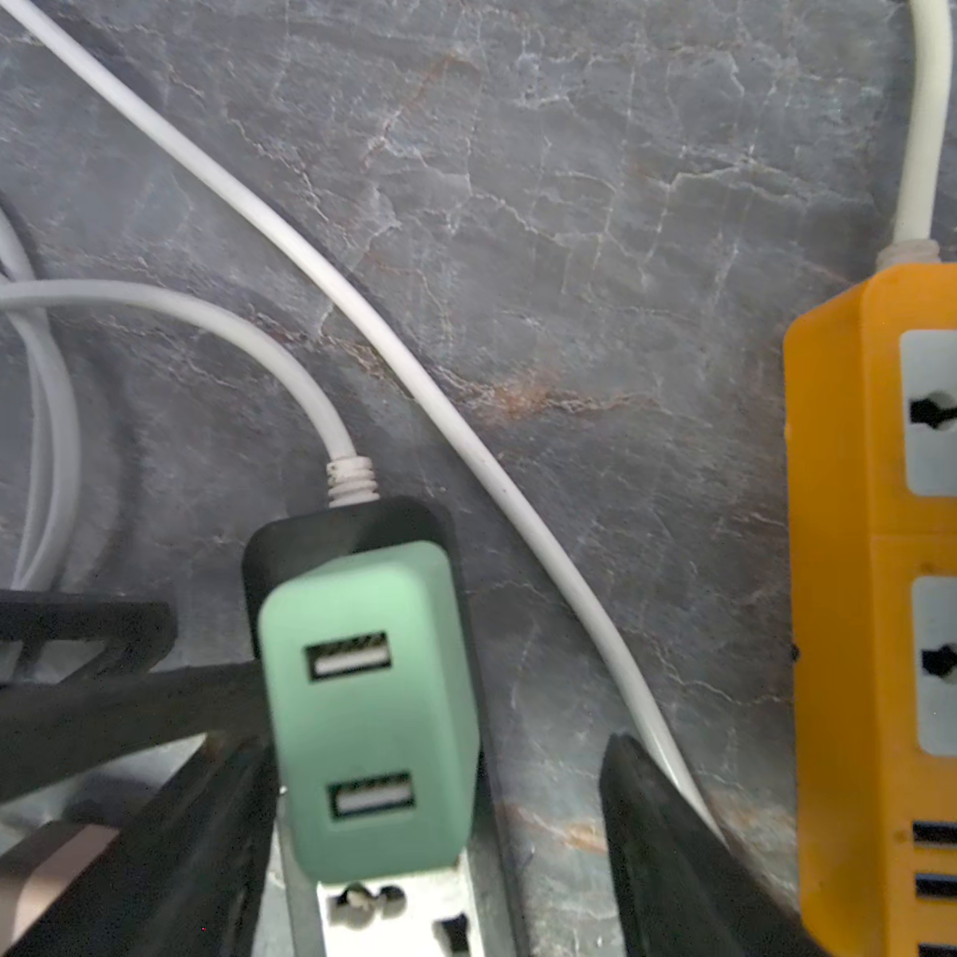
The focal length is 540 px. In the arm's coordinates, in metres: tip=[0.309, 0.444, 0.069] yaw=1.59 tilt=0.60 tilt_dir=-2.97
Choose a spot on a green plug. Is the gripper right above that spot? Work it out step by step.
Green plug: pixel (362, 643)
Where the gripper would land: (429, 769)
Offset right in the image ≈ -0.007 m
Offset up in the image ≈ 0.024 m
Image right, in the arm's axes = (cos(yaw), sin(yaw)) = (cos(1.59), sin(1.59)) = (-0.019, 1.000)
Image up, in the arm's axes = (-sin(yaw), cos(yaw)) = (-1.000, -0.019)
Move = offset right * image right + offset up * image up = -0.007 * (-0.019, 1.000) + 0.024 * (-1.000, -0.019) = (-0.024, -0.007) m
Target = tip + move = (0.309, 0.444) + (-0.024, -0.007) = (0.285, 0.437) m
Length of the move = sqrt((-0.024)^2 + (-0.007)^2) = 0.025 m
Lined up (within 0.02 m)? 0.025 >= 0.02, so no
